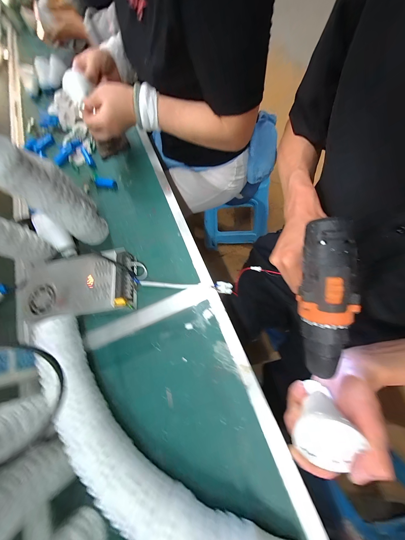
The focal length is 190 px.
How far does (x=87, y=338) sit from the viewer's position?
36.9cm

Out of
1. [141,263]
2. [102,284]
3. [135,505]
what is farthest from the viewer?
[141,263]

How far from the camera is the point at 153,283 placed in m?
0.374

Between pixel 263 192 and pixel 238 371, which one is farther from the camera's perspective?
pixel 263 192

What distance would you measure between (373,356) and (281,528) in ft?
0.852

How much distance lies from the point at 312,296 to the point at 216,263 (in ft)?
3.185

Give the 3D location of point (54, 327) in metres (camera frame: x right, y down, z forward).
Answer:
(-0.261, 0.101, 0.330)

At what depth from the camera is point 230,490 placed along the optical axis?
0.870 ft

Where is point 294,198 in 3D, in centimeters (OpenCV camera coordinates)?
(14.1, -10.9, 28.6)

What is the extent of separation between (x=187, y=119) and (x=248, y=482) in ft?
2.064

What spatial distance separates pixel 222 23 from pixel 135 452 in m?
0.821

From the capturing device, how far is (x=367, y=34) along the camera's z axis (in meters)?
0.168

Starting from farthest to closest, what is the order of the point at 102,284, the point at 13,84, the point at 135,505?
the point at 13,84
the point at 102,284
the point at 135,505

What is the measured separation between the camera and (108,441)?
10.76 inches

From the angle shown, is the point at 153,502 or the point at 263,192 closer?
the point at 153,502

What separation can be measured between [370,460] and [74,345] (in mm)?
423

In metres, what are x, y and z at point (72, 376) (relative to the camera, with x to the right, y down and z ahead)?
(-0.212, 0.174, 0.305)

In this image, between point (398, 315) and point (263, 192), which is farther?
point (263, 192)

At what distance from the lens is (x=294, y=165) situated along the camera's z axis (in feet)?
1.072

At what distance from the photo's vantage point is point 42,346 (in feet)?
1.035

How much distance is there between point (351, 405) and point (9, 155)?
53.2cm

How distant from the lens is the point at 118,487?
0.245 metres

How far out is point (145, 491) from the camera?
246mm
